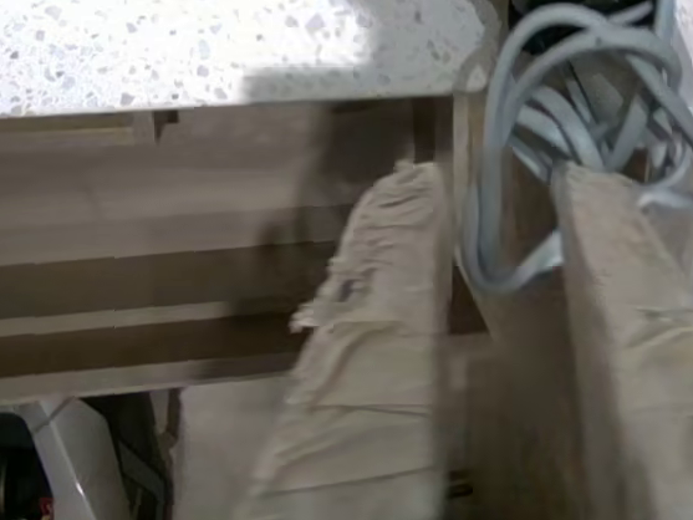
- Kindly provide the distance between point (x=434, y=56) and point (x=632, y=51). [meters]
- 0.072 m
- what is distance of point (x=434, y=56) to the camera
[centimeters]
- 25.9 cm
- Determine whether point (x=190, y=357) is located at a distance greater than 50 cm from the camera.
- yes
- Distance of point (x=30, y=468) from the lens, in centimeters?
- 103.2 cm
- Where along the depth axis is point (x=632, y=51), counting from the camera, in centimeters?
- 20.5 cm
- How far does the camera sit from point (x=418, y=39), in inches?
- 10.1 in
